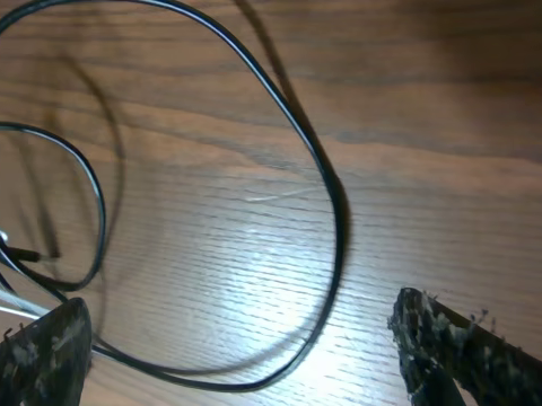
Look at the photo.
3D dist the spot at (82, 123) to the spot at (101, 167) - 3.0 cm
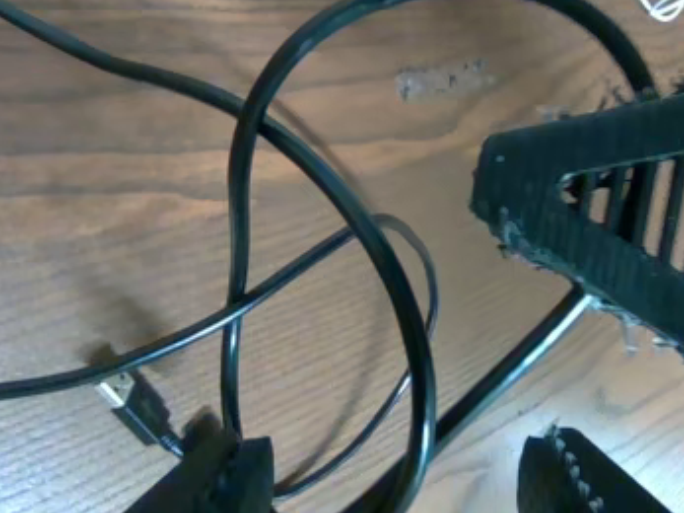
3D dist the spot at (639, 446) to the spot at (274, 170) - 38.1 cm
